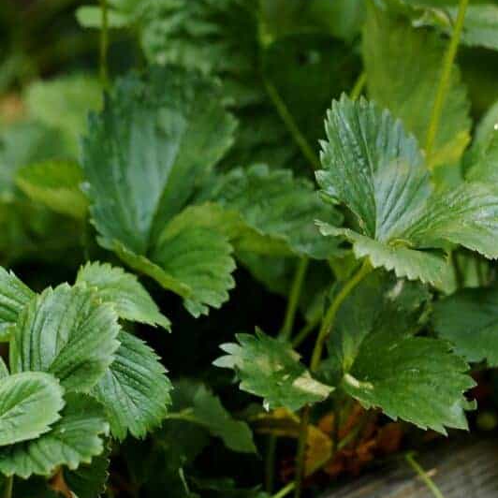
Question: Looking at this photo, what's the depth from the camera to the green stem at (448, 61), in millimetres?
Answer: Approx. 617 mm.

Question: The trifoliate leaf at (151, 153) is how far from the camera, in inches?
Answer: Approx. 25.8 in.

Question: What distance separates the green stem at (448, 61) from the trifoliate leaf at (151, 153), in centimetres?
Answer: Approx. 11.9 cm.

